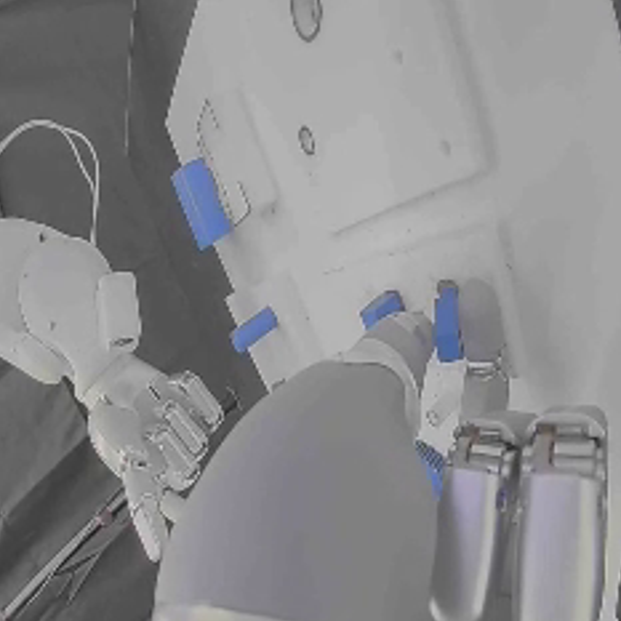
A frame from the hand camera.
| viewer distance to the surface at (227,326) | 52.4 centimeters. |
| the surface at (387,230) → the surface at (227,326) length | 39.3 centimeters. |
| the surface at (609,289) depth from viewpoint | 8.7 centimeters. |
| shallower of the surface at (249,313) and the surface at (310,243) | The surface at (310,243). |
